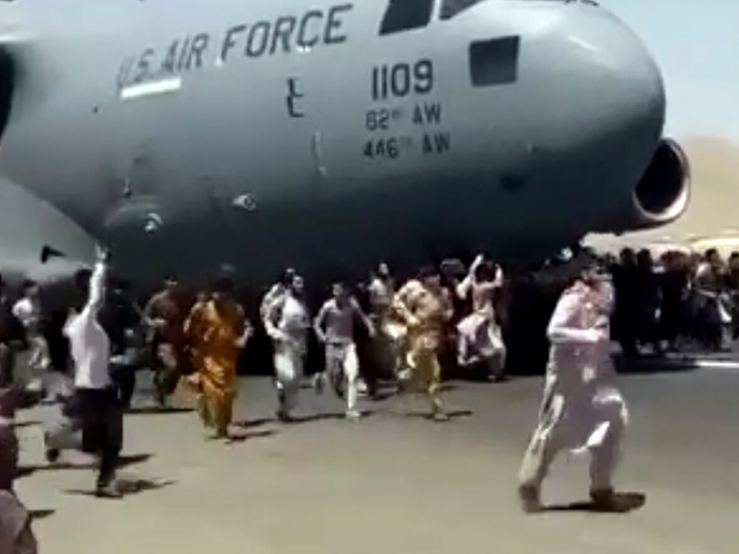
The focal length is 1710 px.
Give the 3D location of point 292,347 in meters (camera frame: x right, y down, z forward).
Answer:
(-0.65, 0.59, 14.51)

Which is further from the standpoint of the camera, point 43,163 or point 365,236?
point 43,163

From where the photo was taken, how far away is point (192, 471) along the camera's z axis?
37.5 feet

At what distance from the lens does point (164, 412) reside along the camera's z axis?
15.8 meters

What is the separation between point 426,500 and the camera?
962cm

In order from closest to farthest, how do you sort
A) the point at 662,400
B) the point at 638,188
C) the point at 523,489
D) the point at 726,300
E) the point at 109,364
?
the point at 523,489 < the point at 109,364 < the point at 662,400 < the point at 638,188 < the point at 726,300

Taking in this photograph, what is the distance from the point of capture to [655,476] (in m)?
10.2

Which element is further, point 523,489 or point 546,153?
point 546,153

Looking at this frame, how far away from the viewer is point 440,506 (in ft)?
30.8

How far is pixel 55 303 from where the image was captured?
19.3 m

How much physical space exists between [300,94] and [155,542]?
8.09 meters

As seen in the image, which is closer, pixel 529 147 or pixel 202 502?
pixel 202 502

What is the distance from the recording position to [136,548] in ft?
28.2

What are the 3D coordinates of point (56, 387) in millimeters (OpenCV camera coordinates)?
(-2715, 958, 15115)

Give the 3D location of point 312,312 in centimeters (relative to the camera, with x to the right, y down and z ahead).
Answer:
(-60, 38, 1841)

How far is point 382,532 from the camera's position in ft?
28.4

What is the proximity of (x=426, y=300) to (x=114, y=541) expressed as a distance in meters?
6.13

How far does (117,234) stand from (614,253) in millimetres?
9128

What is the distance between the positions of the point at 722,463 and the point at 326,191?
21.0 feet

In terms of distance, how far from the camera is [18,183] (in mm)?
20052

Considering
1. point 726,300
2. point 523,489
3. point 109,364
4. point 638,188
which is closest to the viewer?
point 523,489

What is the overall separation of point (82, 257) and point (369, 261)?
4006mm

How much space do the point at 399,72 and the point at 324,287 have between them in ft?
10.1
